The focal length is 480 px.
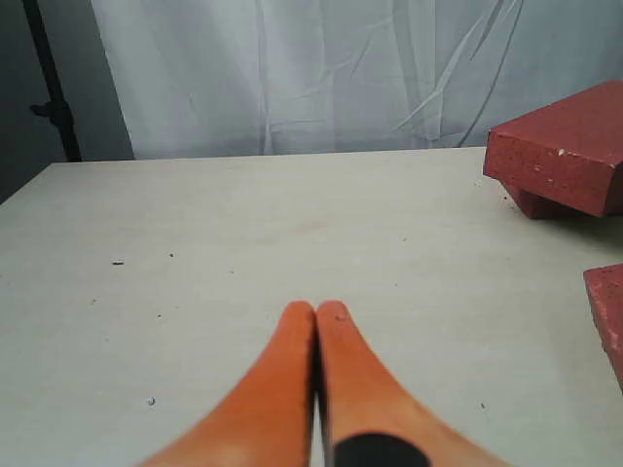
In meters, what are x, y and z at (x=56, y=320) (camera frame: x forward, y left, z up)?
(0.413, 0.216, -0.093)

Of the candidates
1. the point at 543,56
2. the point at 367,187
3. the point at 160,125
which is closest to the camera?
the point at 367,187

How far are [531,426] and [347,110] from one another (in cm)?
50.2

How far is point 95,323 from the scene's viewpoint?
0.41 m

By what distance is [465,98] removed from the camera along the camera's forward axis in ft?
2.27

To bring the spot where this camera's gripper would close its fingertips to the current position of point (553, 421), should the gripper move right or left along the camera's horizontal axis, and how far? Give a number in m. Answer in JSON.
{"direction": "right", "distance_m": 0.150}

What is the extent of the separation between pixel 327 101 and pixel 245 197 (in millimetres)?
212

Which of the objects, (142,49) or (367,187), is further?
(142,49)

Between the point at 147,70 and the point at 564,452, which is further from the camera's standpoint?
the point at 147,70

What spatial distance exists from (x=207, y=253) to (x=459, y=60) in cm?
43.9

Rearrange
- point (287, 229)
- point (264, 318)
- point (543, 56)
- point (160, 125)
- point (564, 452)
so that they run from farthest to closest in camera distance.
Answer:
point (160, 125)
point (543, 56)
point (287, 229)
point (264, 318)
point (564, 452)

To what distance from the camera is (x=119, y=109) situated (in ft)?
2.45

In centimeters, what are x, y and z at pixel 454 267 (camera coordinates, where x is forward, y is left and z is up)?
(44.5, -13.3, -5.1)

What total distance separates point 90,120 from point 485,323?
66.0 cm

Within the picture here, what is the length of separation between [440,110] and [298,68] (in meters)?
0.21

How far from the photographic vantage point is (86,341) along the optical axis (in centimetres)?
39.0

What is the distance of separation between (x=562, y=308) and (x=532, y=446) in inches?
5.38

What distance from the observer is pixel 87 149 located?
784mm

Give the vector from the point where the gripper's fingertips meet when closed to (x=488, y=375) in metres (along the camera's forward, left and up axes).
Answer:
(0.216, -0.122, -0.082)

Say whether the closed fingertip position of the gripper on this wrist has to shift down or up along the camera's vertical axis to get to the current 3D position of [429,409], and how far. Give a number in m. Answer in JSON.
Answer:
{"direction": "down", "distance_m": 0.097}

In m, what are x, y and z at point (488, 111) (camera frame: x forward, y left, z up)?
(0.700, -0.258, 0.146)

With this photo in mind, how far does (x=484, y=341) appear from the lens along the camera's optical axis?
1.191 feet

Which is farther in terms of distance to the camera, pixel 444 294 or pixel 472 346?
pixel 444 294

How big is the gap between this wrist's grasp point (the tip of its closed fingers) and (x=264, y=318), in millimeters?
287

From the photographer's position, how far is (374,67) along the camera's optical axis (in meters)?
0.68

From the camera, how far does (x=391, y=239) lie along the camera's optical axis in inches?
19.23

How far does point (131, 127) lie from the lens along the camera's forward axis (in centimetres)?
74.2
